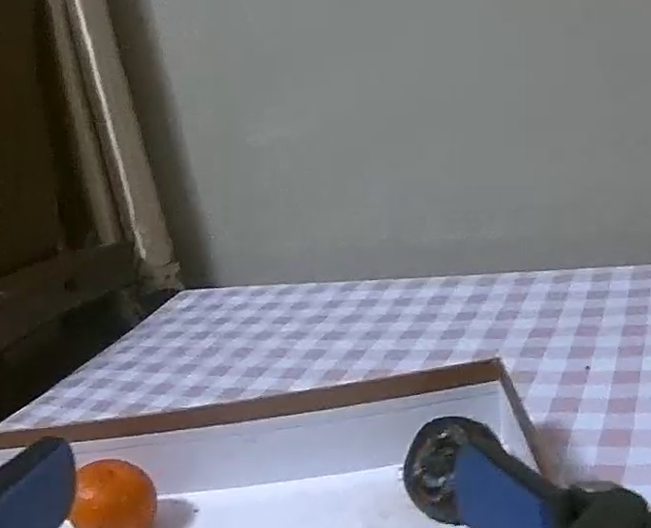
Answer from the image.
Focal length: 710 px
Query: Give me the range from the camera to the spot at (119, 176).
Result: 671 millimetres.
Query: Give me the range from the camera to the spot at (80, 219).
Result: 683 millimetres.
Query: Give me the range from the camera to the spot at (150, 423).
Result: 325 millimetres.
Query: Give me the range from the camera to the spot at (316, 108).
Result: 611 millimetres.
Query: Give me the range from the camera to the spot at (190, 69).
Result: 658 millimetres.
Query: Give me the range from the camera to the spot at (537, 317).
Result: 449 millimetres.
